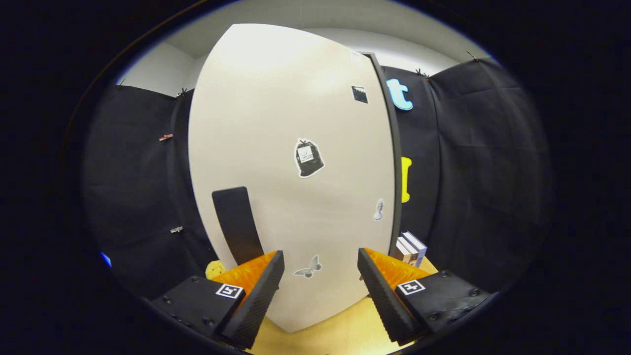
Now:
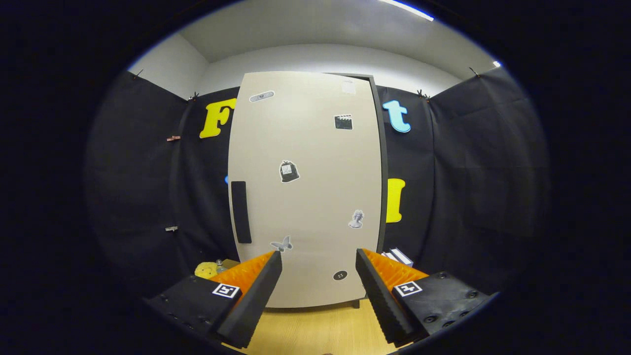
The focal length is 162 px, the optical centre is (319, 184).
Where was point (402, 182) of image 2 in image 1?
[408, 160]
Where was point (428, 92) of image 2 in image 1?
[427, 72]
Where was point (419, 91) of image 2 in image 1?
[418, 70]
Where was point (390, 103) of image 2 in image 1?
[390, 81]
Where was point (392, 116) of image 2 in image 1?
[393, 94]
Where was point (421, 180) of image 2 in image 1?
[427, 158]
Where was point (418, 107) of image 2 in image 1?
[418, 85]
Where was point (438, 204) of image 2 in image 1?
[445, 183]
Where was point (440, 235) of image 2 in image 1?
[449, 215]
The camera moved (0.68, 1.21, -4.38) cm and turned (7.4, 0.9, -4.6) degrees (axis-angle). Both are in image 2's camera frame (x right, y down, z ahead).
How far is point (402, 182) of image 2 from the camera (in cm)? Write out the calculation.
Same point in image 1: (408, 160)
Lens distortion: too large to triangulate
Depth by eye ≈ 93.1 cm
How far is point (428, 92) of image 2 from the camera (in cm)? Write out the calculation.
Same point in image 1: (427, 72)
Lens distortion: too large to triangulate
Depth by eye ≈ 92.8 cm
